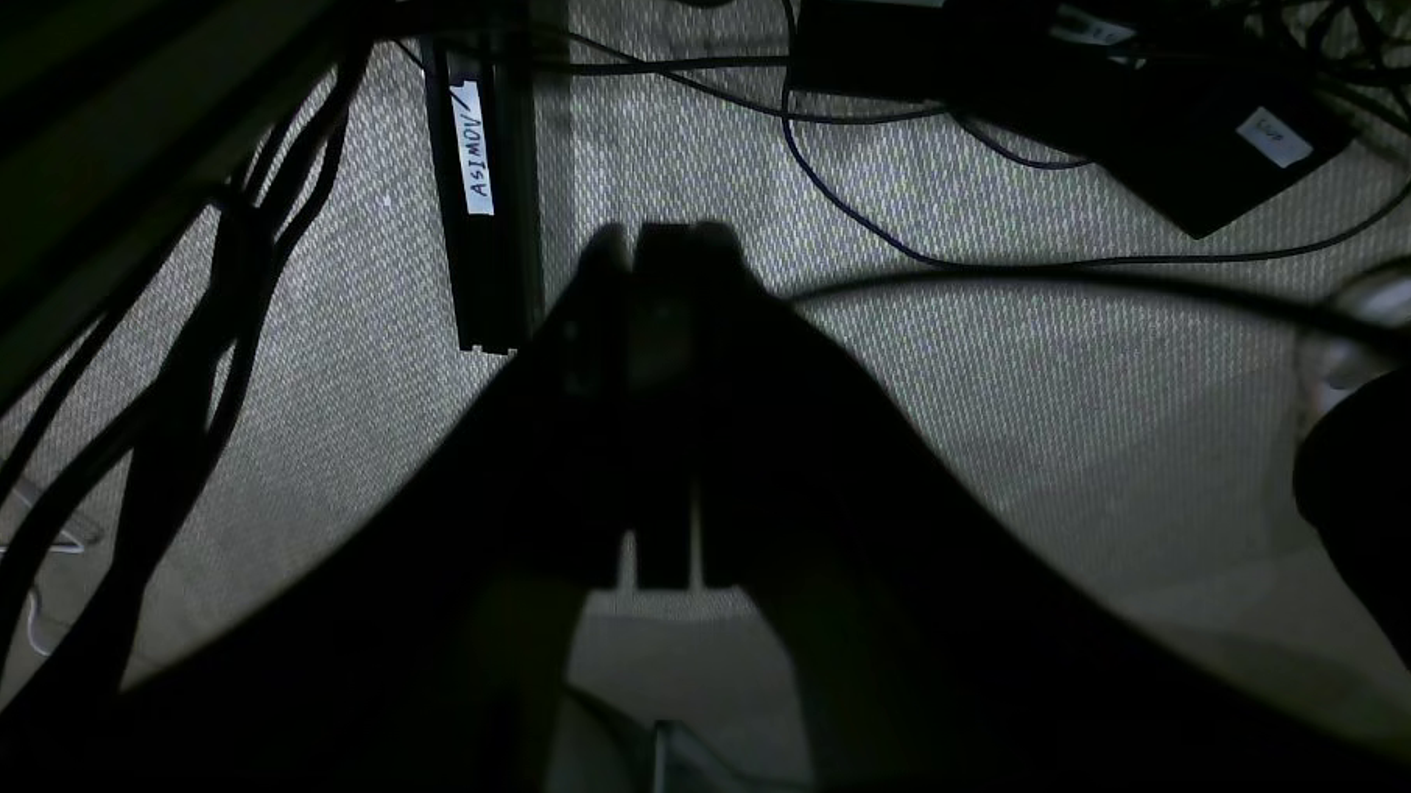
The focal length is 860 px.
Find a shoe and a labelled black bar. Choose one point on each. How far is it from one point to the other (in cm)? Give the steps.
Shoe: pixel (1396, 310), depth: about 67.7 cm
Labelled black bar: pixel (478, 192), depth: about 61.3 cm
Gap in the image plane: about 71.7 cm
Depth gap = 67.7 - 61.3 = 6.4 cm
Distance = sqrt(gap in the image plane^2 + depth gap^2) = sqrt(71.7^2 + 6.4^2) = 72.0 cm
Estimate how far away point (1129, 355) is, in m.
0.74
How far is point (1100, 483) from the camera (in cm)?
83.4
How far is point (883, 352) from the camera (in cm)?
75.5
